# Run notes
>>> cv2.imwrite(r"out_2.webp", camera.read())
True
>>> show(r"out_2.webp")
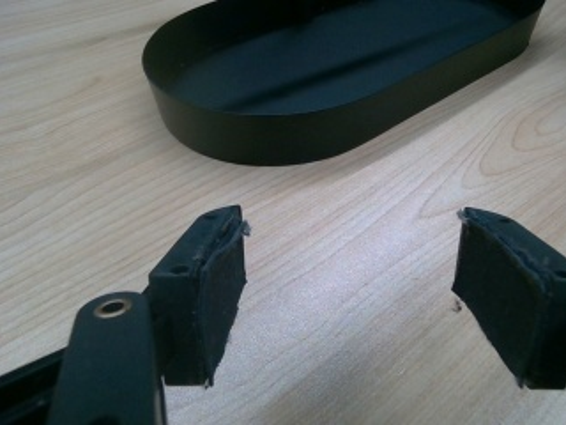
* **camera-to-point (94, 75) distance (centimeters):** 26.7
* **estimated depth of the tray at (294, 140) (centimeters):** 18.3
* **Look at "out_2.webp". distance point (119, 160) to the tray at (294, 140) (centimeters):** 9.3
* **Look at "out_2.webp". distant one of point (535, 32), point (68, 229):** point (535, 32)
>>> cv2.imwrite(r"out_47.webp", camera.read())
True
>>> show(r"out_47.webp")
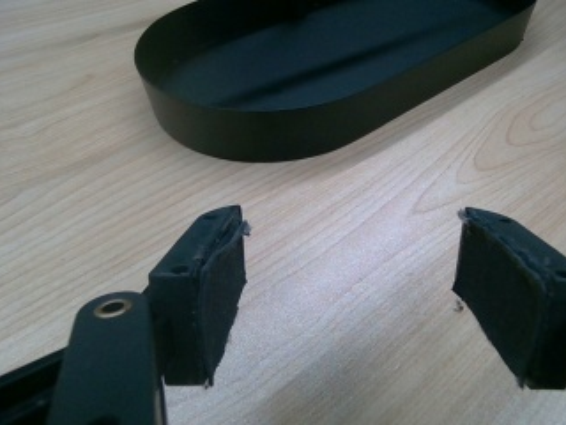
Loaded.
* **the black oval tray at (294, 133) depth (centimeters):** 18.2
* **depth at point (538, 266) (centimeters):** 6.6
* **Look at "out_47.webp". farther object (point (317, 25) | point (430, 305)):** point (317, 25)
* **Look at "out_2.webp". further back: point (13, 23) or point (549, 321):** point (13, 23)
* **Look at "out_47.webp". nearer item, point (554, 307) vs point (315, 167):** point (554, 307)
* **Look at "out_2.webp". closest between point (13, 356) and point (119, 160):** point (13, 356)
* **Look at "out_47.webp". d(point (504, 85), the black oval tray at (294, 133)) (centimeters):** 14.6
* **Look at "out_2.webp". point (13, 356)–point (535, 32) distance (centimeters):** 36.6
